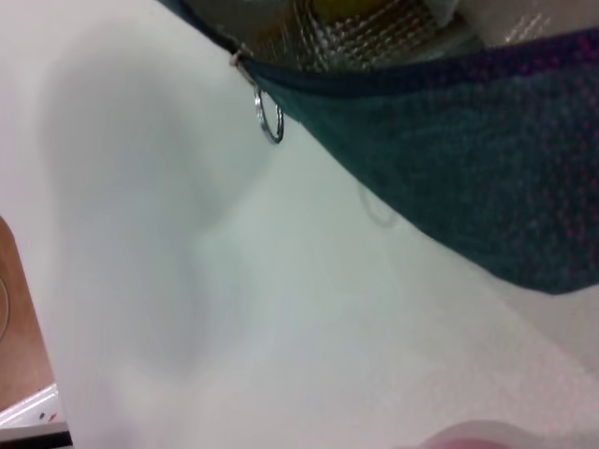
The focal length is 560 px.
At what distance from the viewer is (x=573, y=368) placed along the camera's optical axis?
220 mm

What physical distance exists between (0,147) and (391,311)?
0.792ft

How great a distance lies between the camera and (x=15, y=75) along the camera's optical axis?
338mm

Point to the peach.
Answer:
(468,438)

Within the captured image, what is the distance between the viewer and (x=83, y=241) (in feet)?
0.966

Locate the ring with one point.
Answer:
(270, 117)

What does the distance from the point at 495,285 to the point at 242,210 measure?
0.392 ft

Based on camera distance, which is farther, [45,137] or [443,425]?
[45,137]

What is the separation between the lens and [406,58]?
25.2 cm

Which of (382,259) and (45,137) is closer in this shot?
(382,259)

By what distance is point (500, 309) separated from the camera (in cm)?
23.2

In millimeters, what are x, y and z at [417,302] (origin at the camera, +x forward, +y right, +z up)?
(241, 47, -33)

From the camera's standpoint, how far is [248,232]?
0.883 ft

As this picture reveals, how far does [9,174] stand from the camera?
1.050ft

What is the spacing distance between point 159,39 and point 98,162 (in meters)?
0.076

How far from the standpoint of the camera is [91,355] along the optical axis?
0.913ft

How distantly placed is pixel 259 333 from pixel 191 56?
15.4cm

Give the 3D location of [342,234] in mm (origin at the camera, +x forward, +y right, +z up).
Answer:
(257, 16, -4)
